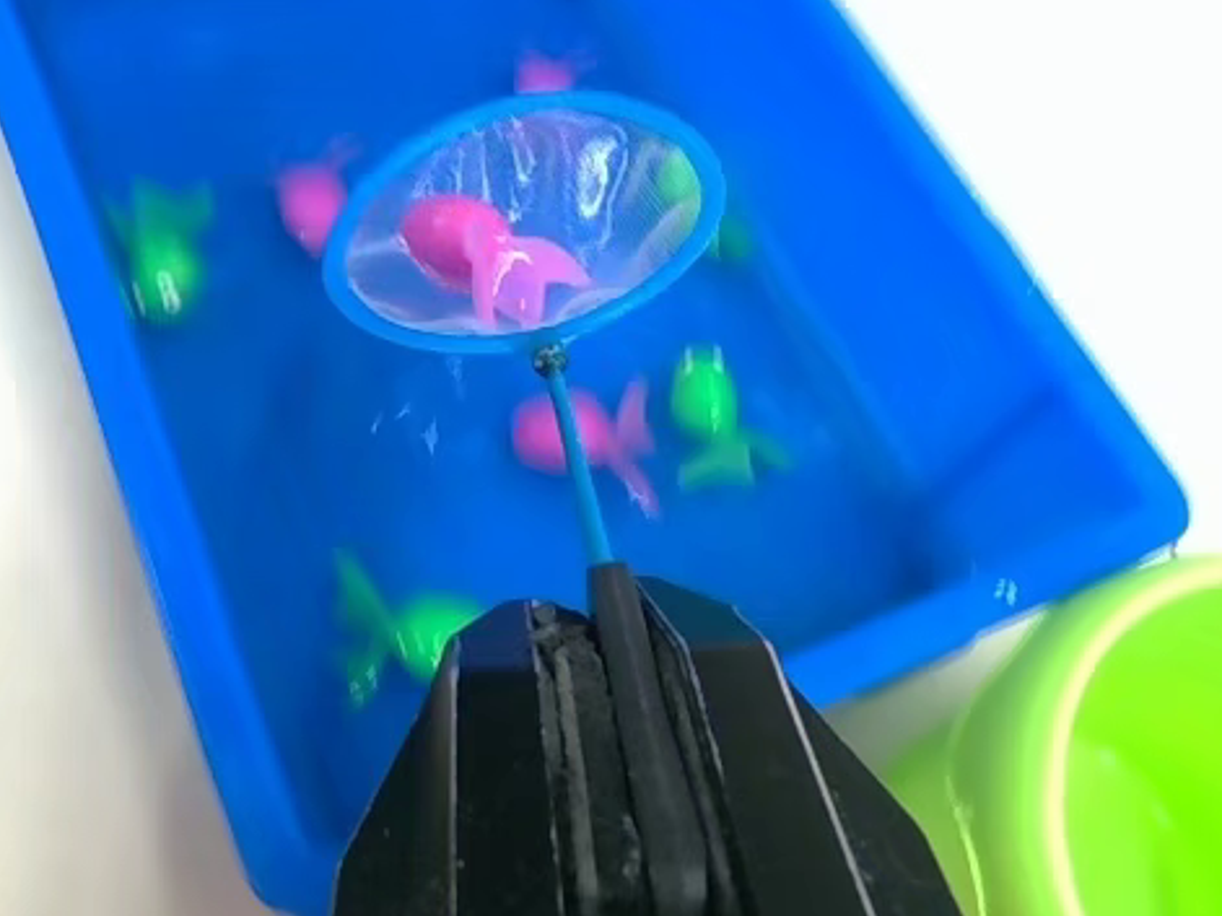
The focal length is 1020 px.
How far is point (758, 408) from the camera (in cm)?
25.5
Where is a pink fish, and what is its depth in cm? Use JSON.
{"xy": [465, 245], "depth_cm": 19.7}
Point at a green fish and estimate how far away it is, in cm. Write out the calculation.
Pixel: (706, 395)
Opposite edges: (725, 366), (735, 480)
Apparent size = √((735 − 725)² + (480 − 366)²) = 114 px
Actual size ≈ 2.9 cm
Depth = focal length × actual size ÷ apparent size = 1020 × 2.9 ÷ 114 = 25.9 cm
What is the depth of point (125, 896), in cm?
19.7
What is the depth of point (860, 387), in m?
0.257
